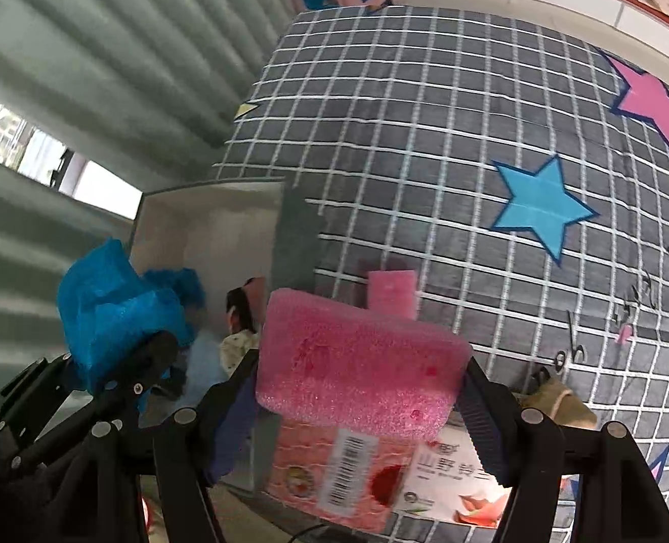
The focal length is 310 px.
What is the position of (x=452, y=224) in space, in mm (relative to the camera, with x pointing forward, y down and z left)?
(298, -48, -119)

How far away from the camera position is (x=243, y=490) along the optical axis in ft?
0.690

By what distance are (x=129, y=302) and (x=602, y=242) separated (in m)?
0.398

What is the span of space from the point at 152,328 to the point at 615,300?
38.7 cm

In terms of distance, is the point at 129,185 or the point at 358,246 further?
the point at 129,185

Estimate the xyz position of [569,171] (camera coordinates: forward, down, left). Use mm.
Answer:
(265, -115, -263)

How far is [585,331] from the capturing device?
0.234 m

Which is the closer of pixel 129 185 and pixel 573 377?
pixel 573 377

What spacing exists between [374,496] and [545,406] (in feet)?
0.549

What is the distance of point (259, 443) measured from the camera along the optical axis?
0.225 meters

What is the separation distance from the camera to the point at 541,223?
26.9 cm

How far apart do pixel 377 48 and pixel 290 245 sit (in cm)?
33.7

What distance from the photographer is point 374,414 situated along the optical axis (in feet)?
0.313

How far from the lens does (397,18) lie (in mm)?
367

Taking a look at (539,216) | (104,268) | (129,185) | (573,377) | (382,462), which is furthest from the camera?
(129,185)

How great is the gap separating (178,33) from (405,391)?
103.6 cm

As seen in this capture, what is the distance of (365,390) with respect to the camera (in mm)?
95

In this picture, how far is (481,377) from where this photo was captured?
8.5cm

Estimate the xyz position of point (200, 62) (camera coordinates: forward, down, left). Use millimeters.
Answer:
(753, -651, 435)

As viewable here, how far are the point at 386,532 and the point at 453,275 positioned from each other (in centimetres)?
28.3

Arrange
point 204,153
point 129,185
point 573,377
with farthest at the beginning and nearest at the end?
point 204,153
point 129,185
point 573,377

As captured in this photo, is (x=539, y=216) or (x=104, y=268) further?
(x=539, y=216)

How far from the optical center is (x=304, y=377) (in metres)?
0.098
